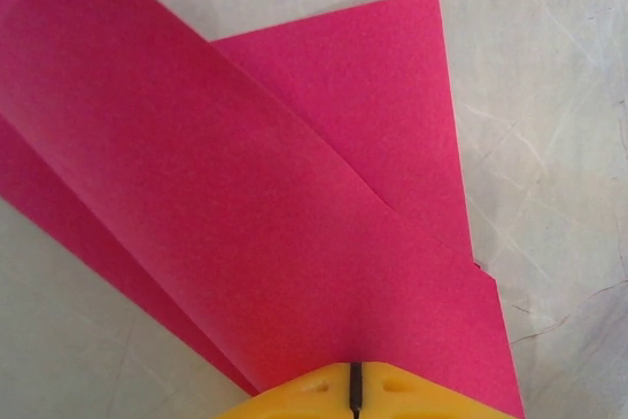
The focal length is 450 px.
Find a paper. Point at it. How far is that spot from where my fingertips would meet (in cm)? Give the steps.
Where the fingertips would meet: pixel (356, 386), depth ≈ 9.3 cm
Paper: pixel (302, 269), depth ≈ 7.9 cm
Forward = object depth − fingertip depth = 7.9 − 9.3 = -1.4 cm
Right of the fingertips ≈ -1.0 cm
Down from the fingertips ≈ -2.6 cm
Straight-line distance = √(forward² + right² + down²) = √((-1.4)² + (-1.0)² + (-2.6)²) = 3.1 cm
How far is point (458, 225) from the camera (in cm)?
9.4
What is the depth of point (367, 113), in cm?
7.7
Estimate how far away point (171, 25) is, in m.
0.061
